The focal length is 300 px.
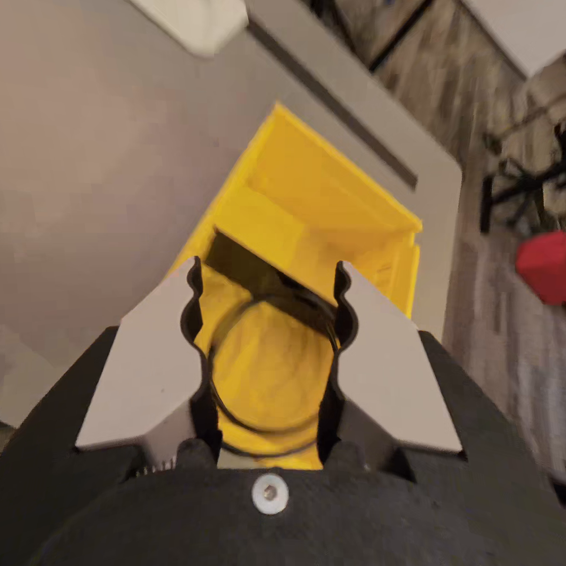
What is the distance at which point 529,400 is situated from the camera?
1.83 metres

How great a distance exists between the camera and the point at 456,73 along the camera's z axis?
282.9cm

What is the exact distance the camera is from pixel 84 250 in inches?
10.48

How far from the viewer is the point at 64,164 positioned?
279 millimetres

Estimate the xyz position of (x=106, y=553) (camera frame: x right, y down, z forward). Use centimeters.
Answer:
(-2.6, 3.9, 4.1)

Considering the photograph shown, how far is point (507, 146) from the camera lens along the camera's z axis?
2936mm

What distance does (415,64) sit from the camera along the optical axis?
8.052 feet

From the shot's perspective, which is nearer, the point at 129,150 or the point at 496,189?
the point at 129,150

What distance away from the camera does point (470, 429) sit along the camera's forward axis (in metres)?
0.07

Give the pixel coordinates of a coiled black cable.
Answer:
(232,422)

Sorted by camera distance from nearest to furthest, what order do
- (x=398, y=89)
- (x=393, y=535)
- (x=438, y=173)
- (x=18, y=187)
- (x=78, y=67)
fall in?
(x=393, y=535) → (x=18, y=187) → (x=78, y=67) → (x=438, y=173) → (x=398, y=89)

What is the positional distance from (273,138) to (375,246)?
19.0 cm

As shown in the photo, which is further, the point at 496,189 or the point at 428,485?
the point at 496,189

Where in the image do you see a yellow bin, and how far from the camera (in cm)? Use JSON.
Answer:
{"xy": [317, 211], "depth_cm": 38.7}

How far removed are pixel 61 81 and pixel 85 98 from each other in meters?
0.03

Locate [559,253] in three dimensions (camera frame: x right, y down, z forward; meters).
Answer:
(1.810, -0.194, 2.074)

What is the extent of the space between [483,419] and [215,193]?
344 millimetres

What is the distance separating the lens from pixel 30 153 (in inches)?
10.52

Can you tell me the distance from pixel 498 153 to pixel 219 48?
308.5 centimetres
